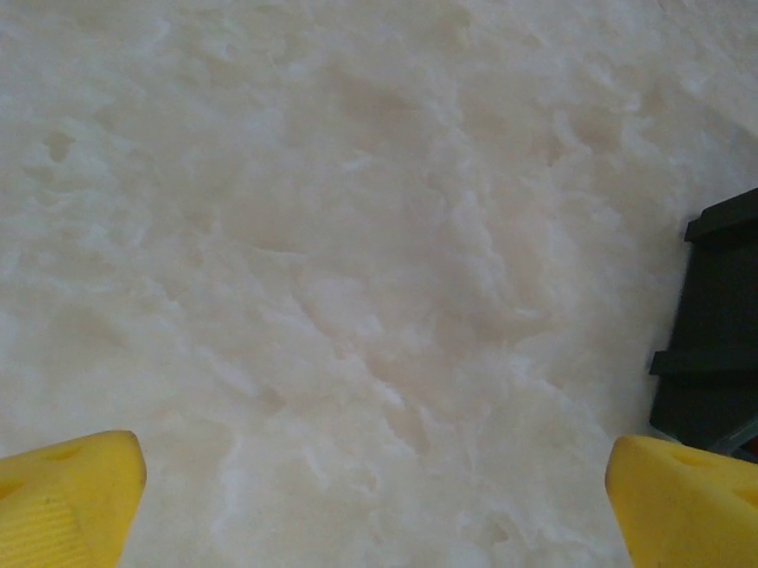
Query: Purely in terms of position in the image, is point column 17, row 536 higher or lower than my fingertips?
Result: lower
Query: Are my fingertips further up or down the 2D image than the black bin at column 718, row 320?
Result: down
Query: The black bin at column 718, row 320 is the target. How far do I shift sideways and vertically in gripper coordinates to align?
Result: right by 17.5 centimetres / down by 4.6 centimetres
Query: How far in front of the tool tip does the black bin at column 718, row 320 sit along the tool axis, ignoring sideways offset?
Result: 13.6 centimetres
